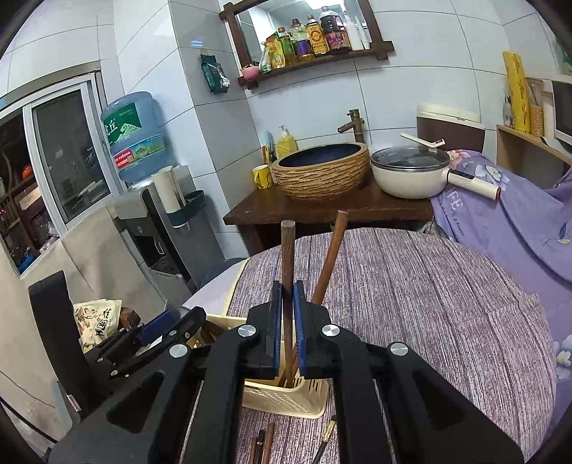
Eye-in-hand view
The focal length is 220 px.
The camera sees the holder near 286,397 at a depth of sixteen centimetres.
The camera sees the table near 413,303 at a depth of thirty-three centimetres.
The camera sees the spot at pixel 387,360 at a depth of six centimetres.
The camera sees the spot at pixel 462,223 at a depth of fifty-one centimetres.
